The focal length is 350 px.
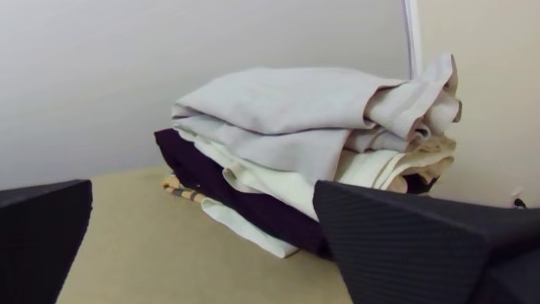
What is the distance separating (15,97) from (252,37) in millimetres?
472

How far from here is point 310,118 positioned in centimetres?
28.3

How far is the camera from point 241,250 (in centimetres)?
32.7

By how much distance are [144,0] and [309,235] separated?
0.494 metres

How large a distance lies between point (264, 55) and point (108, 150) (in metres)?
0.348

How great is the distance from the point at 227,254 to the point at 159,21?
430 millimetres

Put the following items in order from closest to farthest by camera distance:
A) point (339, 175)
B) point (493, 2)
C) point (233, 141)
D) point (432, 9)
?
point (339, 175) < point (233, 141) < point (493, 2) < point (432, 9)

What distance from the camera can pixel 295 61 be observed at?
65.3 centimetres

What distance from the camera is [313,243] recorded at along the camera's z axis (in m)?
0.257

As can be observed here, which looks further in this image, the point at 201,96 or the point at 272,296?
the point at 201,96

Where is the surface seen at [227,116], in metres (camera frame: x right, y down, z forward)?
(-0.045, -0.038, 0.369)

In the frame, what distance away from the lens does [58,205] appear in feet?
0.246

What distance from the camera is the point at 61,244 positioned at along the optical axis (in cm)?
7.6

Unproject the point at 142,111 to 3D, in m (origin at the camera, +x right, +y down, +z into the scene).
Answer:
(-0.231, -0.071, 0.600)

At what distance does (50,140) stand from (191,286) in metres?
0.468

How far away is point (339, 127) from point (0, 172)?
2.188ft

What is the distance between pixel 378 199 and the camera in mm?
79

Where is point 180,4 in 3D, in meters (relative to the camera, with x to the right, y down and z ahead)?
(-0.155, -0.260, 0.558)

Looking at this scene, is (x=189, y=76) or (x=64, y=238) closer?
(x=64, y=238)

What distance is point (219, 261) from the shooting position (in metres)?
0.315

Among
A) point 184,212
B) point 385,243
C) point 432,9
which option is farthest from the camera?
point 432,9

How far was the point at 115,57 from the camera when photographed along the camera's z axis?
555 millimetres
